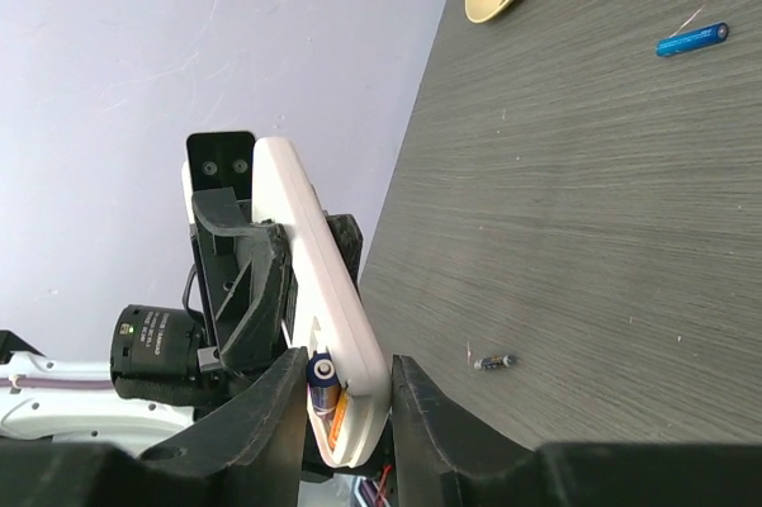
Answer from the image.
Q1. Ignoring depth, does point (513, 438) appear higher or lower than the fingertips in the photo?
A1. lower

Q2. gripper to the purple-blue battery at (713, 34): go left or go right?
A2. right

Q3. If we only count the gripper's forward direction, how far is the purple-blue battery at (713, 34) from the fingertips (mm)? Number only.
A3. 233

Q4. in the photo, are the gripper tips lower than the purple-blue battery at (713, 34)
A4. yes

